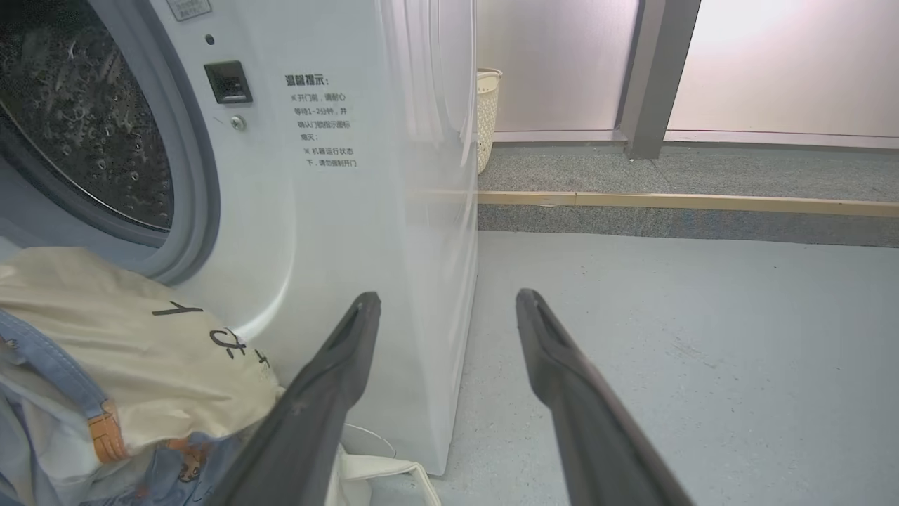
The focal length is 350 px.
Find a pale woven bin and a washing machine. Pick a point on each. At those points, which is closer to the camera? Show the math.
Pale woven bin: pixel (488, 74), depth ≈ 76.7 cm
Washing machine: pixel (239, 148), depth ≈ 21.8 cm
Depths: 21.8 < 76.7
Closer: washing machine
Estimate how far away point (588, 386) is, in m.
0.073
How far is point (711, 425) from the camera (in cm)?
48.1
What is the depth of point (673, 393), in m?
0.527
